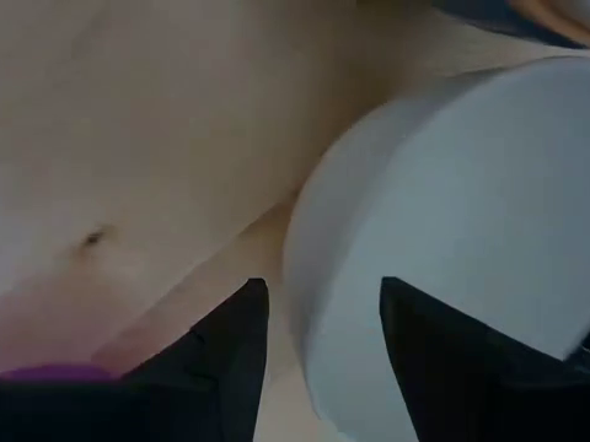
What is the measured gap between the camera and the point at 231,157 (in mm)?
154

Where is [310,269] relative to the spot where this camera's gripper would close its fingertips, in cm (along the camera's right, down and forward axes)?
(-0.4, -0.5, 1.1)

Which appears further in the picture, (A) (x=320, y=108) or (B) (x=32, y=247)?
(A) (x=320, y=108)

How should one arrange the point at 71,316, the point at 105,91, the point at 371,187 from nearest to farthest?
1. the point at 371,187
2. the point at 105,91
3. the point at 71,316

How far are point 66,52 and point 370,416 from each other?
16.4 cm

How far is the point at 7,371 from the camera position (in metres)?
0.151

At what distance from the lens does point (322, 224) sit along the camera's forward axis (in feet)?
0.397

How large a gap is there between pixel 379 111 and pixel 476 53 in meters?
0.084

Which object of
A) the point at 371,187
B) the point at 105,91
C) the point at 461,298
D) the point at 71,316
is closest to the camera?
the point at 371,187

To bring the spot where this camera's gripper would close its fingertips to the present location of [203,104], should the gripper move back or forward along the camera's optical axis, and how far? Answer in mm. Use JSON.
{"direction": "forward", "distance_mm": 32}

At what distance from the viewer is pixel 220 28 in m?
0.134

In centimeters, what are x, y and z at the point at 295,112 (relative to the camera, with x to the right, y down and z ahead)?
(0.0, -4.3, 15.7)

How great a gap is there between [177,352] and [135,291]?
10.7cm

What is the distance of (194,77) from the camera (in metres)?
0.136

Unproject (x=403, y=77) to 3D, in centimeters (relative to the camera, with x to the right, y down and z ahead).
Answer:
(4.7, -6.2, 17.1)

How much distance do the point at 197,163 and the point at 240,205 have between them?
0.083 ft

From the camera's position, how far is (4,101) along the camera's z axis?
117 millimetres

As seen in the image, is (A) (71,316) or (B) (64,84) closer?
(B) (64,84)

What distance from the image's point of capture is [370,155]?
11.6 centimetres

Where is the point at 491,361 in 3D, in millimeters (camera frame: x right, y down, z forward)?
(31, 22, 62)

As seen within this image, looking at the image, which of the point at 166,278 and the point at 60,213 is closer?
the point at 60,213

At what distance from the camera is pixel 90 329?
158 millimetres

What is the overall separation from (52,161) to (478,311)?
192 mm

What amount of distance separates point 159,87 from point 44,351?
11.2cm

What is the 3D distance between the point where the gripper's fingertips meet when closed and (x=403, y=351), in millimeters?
28

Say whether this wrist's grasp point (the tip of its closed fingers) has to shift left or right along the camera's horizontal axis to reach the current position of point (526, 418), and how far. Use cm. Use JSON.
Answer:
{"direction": "right", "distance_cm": 2.1}

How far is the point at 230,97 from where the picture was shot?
0.144 m
